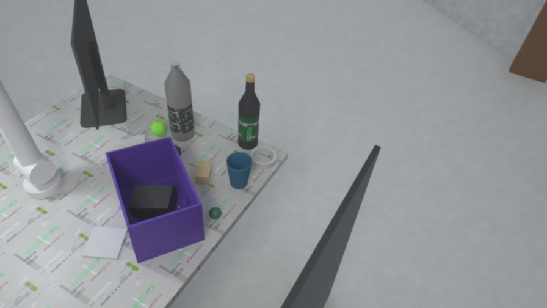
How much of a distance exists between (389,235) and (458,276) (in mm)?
398

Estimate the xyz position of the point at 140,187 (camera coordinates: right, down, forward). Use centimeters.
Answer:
(-40.5, 10.2, 126.4)

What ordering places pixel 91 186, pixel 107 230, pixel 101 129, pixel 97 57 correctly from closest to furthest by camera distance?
pixel 107 230
pixel 91 186
pixel 97 57
pixel 101 129

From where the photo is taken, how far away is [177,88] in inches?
54.64

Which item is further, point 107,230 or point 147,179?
point 147,179

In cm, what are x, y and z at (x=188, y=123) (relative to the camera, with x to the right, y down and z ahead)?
(-31.0, -11.0, 150.7)

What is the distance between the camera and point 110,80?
1.792 metres

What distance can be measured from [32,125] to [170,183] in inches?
24.22

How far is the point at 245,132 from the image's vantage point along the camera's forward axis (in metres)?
1.486

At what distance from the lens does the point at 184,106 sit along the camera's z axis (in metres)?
1.442

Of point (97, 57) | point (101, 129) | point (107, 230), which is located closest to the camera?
point (107, 230)

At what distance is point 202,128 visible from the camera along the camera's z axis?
1.612 m

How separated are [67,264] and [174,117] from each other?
1.919ft

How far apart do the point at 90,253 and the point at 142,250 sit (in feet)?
0.538

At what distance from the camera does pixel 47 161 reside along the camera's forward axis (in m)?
1.261

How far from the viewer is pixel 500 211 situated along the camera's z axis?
2.508 metres

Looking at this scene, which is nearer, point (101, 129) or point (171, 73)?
point (171, 73)

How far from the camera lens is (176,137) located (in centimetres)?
153.9

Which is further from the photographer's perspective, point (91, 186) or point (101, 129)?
point (101, 129)

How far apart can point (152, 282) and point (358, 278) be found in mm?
1271

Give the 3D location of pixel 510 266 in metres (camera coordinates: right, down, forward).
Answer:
(1.279, 0.604, 2.233)

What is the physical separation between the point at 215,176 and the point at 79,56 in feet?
1.856

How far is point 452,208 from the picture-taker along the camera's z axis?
2494 millimetres
